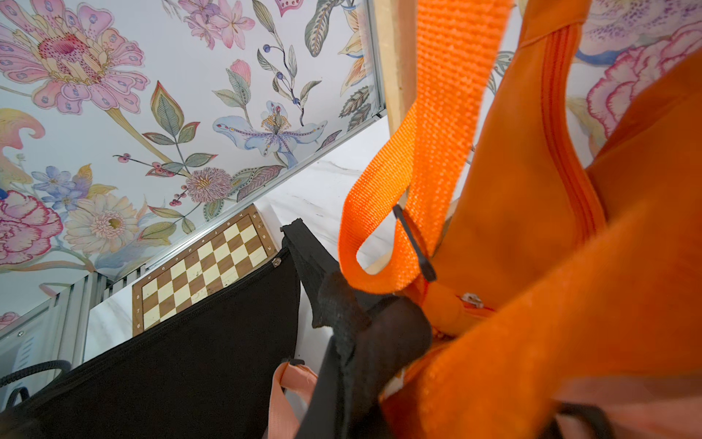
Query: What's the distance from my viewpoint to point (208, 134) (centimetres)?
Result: 45.9 cm
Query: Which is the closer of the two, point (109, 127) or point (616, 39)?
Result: point (616, 39)
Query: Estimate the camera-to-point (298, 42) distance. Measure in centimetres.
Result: 44.3 cm
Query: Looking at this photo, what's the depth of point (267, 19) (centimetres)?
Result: 40.0 cm
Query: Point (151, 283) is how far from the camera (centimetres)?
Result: 40.8 cm
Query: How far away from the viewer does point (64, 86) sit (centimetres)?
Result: 33.3 cm
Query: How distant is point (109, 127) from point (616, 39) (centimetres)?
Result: 64.9 cm
